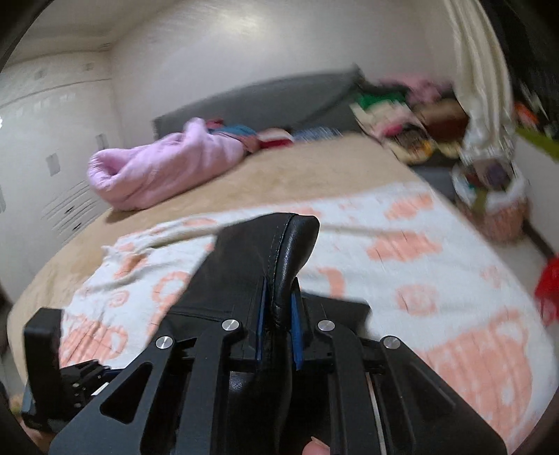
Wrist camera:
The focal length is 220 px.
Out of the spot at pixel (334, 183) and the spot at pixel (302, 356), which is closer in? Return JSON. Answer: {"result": "spot at pixel (302, 356)"}
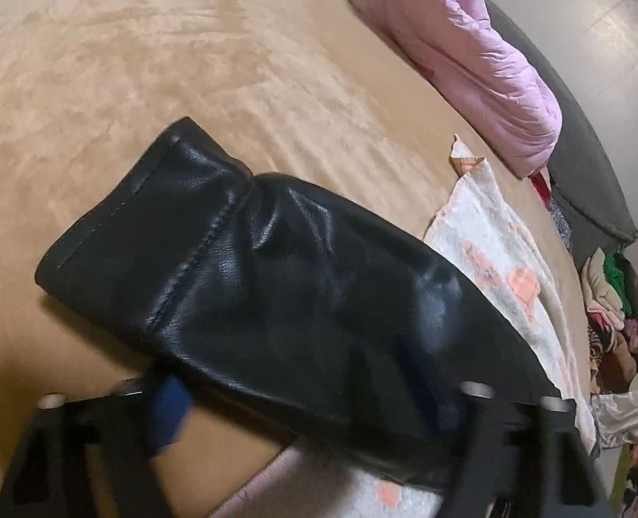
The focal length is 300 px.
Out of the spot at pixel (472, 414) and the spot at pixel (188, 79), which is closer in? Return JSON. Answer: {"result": "spot at pixel (472, 414)"}
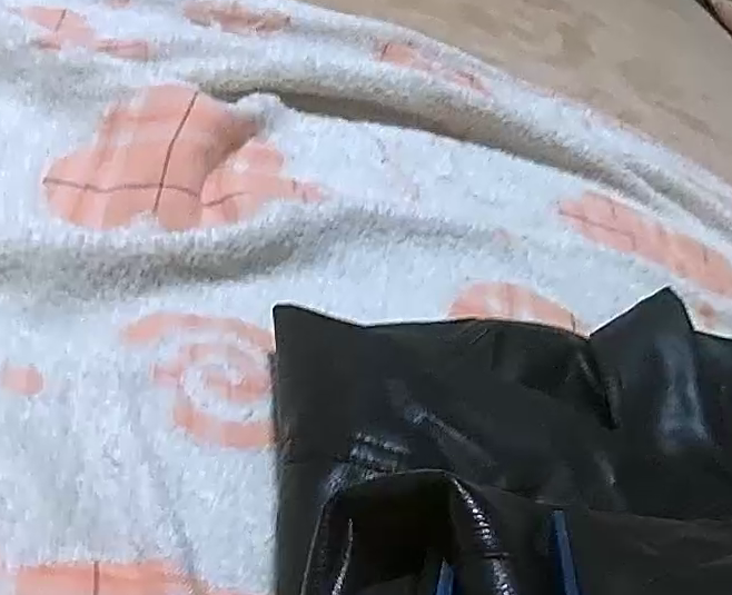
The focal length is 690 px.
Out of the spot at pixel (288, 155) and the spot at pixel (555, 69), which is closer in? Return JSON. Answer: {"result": "spot at pixel (288, 155)"}
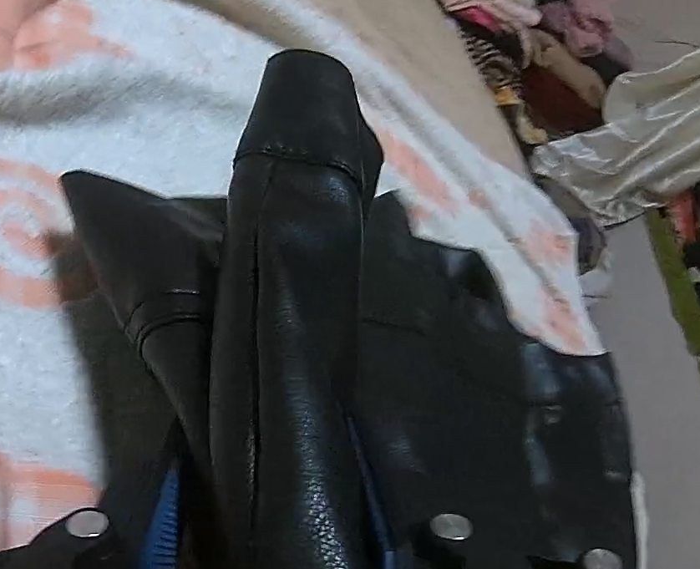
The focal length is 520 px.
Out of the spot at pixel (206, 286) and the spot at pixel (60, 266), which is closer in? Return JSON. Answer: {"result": "spot at pixel (206, 286)"}
